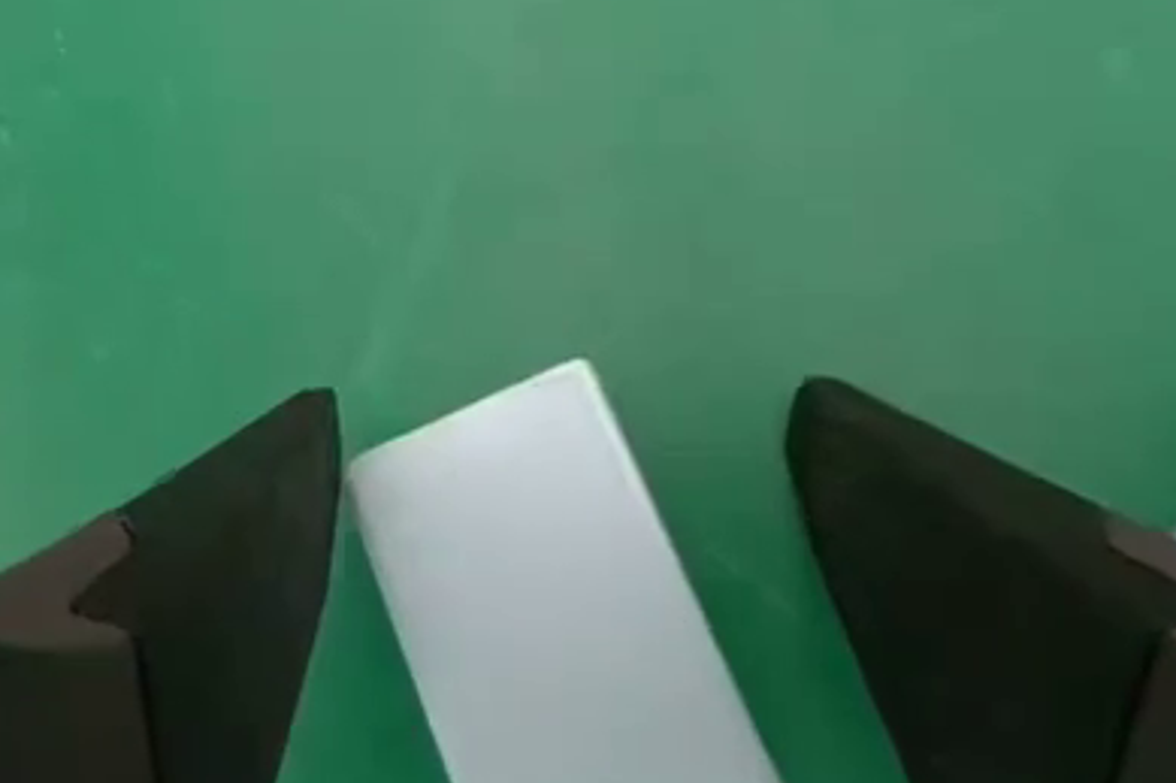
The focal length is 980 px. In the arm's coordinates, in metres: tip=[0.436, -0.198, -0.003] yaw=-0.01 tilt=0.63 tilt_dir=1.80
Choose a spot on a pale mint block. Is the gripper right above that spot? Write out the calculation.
Pale mint block: pixel (539, 600)
Spot straight below the gripper: (564, 426)
Gap right in the picture ≈ -0.003 m
Gap up in the picture ≈ -0.018 m
Picture right, in the arm's axes = (cos(yaw), sin(yaw)) = (cos(-0.01), sin(-0.01)) = (1.000, -0.010)
Picture up, in the arm's axes = (-sin(yaw), cos(yaw)) = (0.010, 1.000)
Move = gap right × picture right + gap up × picture up = -0.003 × (1.000, -0.010) + (-0.018) × (0.010, 1.000) = (-0.003, -0.018) m
Goal = tip + move = (0.436, -0.198) + (-0.003, -0.018) = (0.433, -0.216) m
Length of the move = √((-0.003)² + (-0.018)²) = 0.018 m
Lined up (within 0.02 m)? 0.018 < 0.02, so yes
